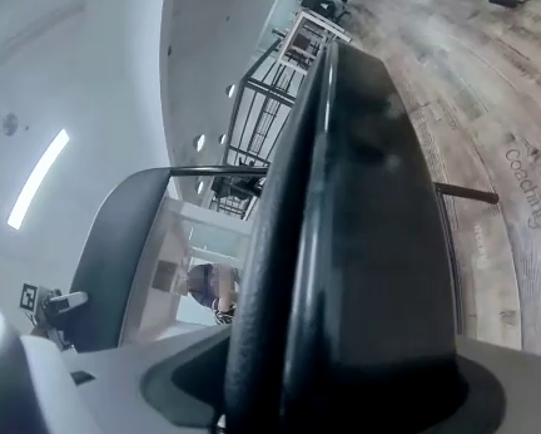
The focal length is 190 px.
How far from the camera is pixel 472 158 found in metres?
0.322

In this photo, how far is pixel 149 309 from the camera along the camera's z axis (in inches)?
22.85

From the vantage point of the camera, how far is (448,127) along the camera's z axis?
417 millimetres

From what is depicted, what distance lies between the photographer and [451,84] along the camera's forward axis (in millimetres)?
425

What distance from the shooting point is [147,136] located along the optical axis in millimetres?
3534

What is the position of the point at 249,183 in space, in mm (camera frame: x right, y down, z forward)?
(-357, -565, 3279)

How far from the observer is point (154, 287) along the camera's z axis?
24.36 inches

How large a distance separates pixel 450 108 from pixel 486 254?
51.5 cm

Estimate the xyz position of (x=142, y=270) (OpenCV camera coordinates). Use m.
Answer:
(-0.424, 0.162, 0.569)

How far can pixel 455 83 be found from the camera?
0.409 metres

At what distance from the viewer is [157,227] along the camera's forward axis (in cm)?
64.1

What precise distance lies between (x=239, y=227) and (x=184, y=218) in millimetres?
211

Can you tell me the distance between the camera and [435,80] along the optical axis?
1.656 feet

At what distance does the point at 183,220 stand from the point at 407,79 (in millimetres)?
1199

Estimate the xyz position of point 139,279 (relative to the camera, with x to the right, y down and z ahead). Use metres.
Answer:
(-0.432, 0.189, 0.559)
